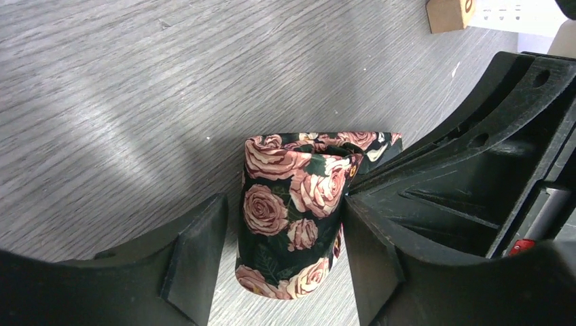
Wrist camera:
Distance the end effector must still advance to draw even with the wooden cube? Tell me briefly.
Answer:
Still 0.187m.
is the wooden cube on the gripper's right side
Answer:
yes
